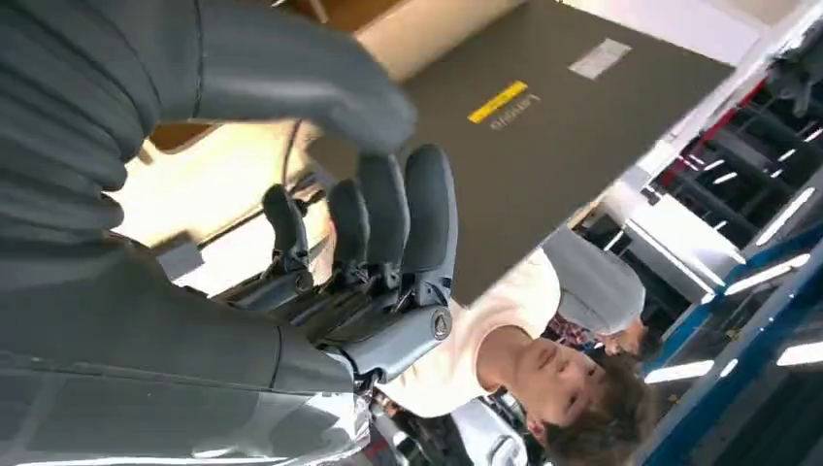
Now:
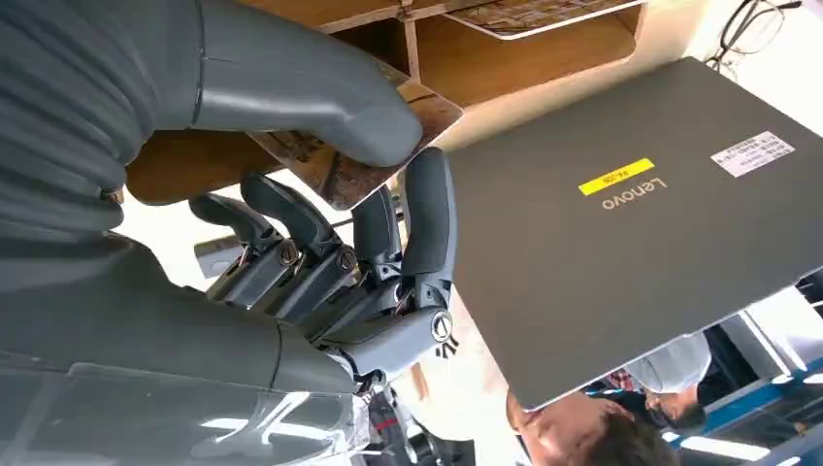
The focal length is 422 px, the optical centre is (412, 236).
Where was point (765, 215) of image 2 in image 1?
[620, 101]
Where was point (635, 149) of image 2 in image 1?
[506, 75]
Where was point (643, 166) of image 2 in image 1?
[519, 88]
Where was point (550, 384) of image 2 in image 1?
[480, 278]
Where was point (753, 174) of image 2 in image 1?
[605, 73]
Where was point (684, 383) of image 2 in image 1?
[628, 319]
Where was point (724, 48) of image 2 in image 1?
out of view
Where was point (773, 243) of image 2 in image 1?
[631, 120]
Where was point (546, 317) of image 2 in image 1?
[465, 227]
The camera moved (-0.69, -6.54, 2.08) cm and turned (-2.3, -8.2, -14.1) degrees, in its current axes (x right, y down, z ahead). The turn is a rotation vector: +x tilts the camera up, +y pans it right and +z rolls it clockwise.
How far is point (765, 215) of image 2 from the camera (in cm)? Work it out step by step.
Same point in image 1: (620, 101)
Lens distortion: small
With the camera's turn undone = (620, 101) rotated by (2.3, 8.2, 14.1) degrees = (737, 137)
Parallax in y = 137 - 215 = -78 px
Pixels from centre = 137 - 236 = -99 px
Depth = (focal length * move down - pixels from centre * move ahead) / parallax = (422 * (-6.54) - (-99) * 2.08) / (-78) = (-2759.88 - (-205.92)) / (-78) = -2553.96 / (-78) = 32.7 cm
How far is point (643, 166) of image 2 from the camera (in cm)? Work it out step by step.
Same point in image 1: (519, 88)
Lens distortion: small
With the camera's turn undone = (519, 88) rotated by (2.3, 8.2, 14.1) degrees = (626, 101)
Parallax in y = 101 - 166 = -65 px
Pixels from centre = 101 - 236 = -135 px
Depth = (focal length * move down - pixels from centre * move ahead) / parallax = (422 * (-6.54) - (-135) * 2.08) / (-65) = (-2759.88 - (-280.8)) / (-65) = -2479.08 / (-65) = 38.1 cm
